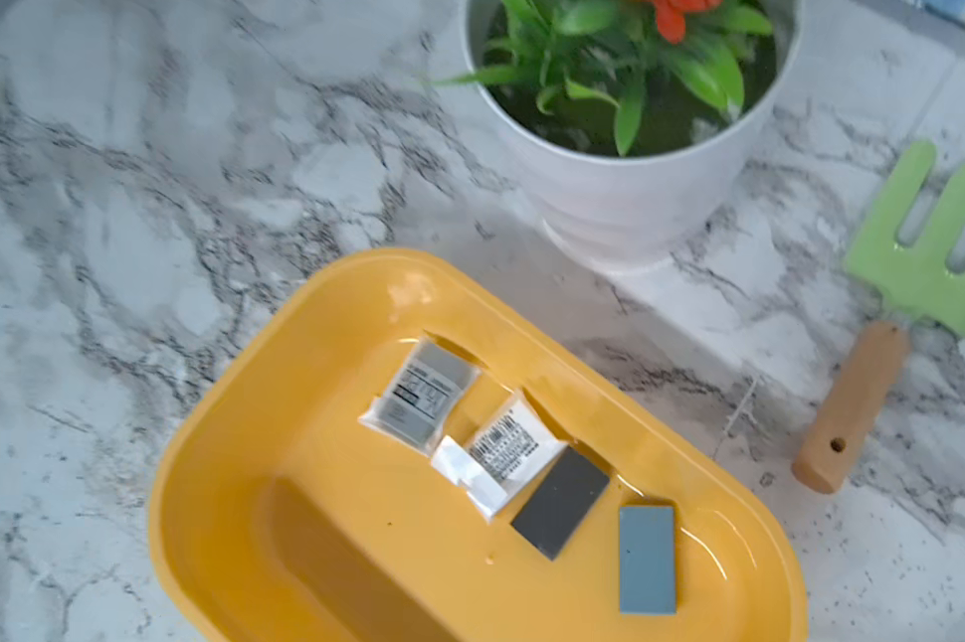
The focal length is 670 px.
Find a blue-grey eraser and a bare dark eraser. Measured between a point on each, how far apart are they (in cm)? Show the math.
Blue-grey eraser: at (645, 522), depth ≈ 30.3 cm
Bare dark eraser: at (565, 497), depth ≈ 31.1 cm
Gap in the image plane ≈ 3.7 cm
Depth gap = 31.1 - 30.3 = 0.8 cm
Distance = sqrt(gap in the image plane^2 + depth gap^2) = sqrt(3.7^2 + 0.8^2) = 3.8 cm
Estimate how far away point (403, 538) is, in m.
0.318
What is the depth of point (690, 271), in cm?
34.7
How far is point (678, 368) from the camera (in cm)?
33.4
